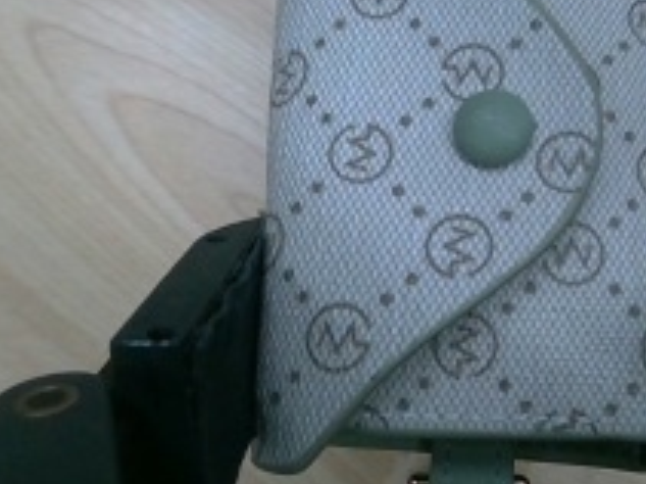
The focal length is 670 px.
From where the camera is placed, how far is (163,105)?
0.172m

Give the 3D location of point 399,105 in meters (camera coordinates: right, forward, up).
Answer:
(0.010, 0.083, 0.017)

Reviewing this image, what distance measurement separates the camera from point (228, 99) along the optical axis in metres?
0.172

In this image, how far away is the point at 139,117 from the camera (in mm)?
172

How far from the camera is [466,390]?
3.06 inches

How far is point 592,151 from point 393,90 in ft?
0.086

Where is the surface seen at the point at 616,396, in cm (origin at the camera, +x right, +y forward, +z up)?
(3.5, 7.6, -1.8)

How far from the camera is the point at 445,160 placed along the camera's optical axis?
0.081 metres

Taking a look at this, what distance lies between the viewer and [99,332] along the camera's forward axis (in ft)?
0.534

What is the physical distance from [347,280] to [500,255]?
0.061ft

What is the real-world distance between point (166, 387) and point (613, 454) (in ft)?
0.187

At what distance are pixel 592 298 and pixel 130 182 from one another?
12.3 cm

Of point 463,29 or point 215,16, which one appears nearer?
point 463,29

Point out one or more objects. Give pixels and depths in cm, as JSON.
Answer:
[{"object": "grey pouch", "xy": [473, 53], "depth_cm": 8.3}]

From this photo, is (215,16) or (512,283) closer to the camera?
(512,283)

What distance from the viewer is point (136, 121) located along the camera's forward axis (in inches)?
6.75

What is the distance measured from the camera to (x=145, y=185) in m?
0.169
